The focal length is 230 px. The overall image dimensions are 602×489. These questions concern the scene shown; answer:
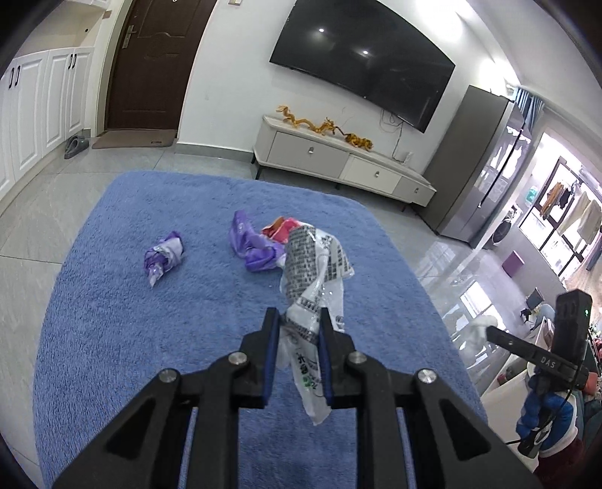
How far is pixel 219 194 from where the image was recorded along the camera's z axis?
1.298ft

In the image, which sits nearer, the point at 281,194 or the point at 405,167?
the point at 281,194

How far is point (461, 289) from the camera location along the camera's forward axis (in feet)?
4.87

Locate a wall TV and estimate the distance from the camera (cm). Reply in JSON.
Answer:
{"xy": [361, 72], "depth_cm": 130.0}

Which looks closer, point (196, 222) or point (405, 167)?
point (196, 222)

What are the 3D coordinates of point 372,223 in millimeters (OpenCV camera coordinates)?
(177, -69, 523)

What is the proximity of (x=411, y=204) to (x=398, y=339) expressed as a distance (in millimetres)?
2455

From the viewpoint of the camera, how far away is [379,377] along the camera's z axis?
0.213ft

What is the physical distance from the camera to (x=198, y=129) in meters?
1.44

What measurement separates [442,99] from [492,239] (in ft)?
7.33

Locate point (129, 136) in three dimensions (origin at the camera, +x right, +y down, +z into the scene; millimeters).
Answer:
(-1561, -1081, 1509)

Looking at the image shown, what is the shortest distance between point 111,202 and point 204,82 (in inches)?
58.01

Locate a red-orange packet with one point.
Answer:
(282,228)

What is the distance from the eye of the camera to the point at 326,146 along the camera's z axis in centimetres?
149.6

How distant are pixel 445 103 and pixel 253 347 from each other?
2.69m

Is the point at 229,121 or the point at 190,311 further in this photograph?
the point at 229,121

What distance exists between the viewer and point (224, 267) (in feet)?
0.93

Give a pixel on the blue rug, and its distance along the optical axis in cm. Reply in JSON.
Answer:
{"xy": [132, 320], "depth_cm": 18.6}

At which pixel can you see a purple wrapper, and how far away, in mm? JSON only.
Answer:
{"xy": [250, 246], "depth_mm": 292}

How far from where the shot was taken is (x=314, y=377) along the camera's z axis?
0.11 m

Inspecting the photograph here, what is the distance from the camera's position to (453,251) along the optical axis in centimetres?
201.4

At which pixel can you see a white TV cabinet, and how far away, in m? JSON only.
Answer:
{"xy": [339, 162], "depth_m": 1.613}
